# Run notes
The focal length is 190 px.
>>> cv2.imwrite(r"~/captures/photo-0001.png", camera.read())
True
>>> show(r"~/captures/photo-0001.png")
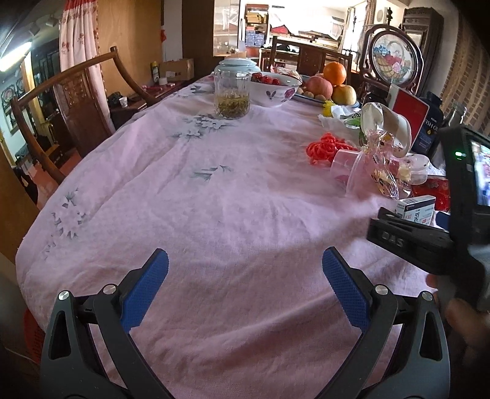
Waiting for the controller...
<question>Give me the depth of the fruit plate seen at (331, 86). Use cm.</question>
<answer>About 42.9 centimeters</answer>
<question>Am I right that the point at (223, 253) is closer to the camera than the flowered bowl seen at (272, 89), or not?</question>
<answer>Yes</answer>
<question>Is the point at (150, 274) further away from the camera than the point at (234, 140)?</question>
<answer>No</answer>
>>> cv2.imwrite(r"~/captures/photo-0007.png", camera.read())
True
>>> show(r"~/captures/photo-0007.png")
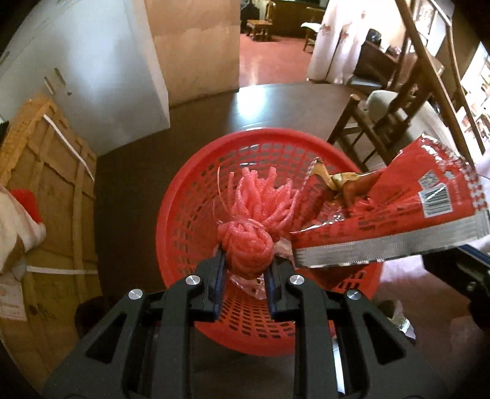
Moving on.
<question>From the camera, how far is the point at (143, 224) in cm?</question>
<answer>About 68.2 centimeters</answer>
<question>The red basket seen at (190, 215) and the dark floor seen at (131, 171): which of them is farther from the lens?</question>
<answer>The dark floor</answer>
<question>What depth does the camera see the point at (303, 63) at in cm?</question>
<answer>About 158.2 centimeters</answer>
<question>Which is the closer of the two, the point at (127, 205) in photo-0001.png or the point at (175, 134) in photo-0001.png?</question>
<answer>The point at (127, 205) in photo-0001.png</answer>
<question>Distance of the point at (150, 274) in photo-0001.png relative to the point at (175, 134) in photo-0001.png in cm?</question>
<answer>About 25.4 centimeters</answer>
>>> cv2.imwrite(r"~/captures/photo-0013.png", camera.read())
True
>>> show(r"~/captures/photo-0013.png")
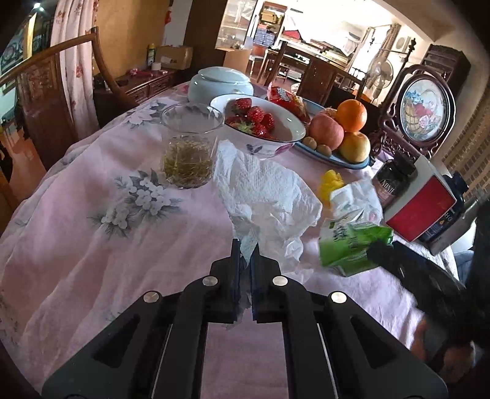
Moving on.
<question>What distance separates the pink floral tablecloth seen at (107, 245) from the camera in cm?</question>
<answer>About 14.8 centimeters</answer>
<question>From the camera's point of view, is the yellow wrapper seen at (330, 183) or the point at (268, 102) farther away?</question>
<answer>The point at (268, 102)</answer>
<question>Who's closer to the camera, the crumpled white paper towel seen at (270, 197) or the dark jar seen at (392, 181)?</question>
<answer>The crumpled white paper towel</answer>
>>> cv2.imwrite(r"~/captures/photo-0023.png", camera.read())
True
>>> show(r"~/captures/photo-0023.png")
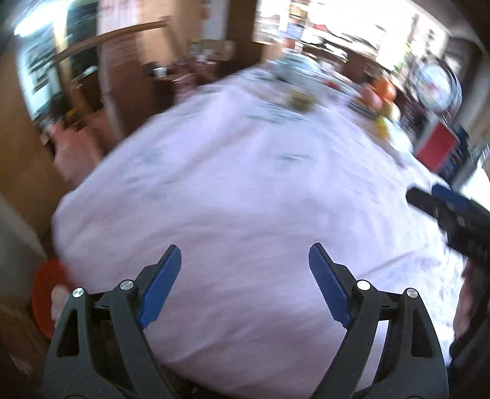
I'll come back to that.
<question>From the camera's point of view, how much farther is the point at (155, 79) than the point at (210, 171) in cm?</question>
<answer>About 106.3 centimeters</answer>
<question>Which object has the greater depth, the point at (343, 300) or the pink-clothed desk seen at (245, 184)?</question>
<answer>The pink-clothed desk seen at (245, 184)</answer>
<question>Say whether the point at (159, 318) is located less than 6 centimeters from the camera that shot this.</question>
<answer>No</answer>
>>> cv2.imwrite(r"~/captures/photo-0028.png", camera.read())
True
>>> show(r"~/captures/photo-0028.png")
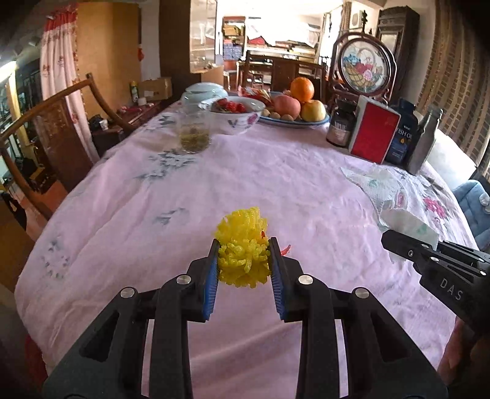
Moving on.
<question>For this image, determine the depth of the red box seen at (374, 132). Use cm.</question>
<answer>About 34.1 centimeters</answer>
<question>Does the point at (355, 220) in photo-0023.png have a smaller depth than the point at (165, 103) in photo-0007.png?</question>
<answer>Yes</answer>
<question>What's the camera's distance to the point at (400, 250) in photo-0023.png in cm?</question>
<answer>About 17.9 centimeters</answer>
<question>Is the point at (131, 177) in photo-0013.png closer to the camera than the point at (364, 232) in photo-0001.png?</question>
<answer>No</answer>
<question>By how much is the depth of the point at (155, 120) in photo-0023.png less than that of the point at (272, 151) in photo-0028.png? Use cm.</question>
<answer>12.0 centimeters</answer>
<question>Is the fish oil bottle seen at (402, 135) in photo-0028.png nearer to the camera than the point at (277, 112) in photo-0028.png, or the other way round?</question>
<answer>The fish oil bottle seen at (402, 135) in photo-0028.png</answer>
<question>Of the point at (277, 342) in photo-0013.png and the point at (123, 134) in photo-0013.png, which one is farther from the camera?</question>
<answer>The point at (123, 134) in photo-0013.png</answer>
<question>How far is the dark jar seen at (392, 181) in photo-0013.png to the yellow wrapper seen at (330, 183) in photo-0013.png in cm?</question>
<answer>About 13.9 centimeters</answer>
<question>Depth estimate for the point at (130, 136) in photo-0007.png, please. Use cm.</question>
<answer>About 84.1 centimeters</answer>
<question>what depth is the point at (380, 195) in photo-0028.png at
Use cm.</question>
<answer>About 29.2 centimeters</answer>
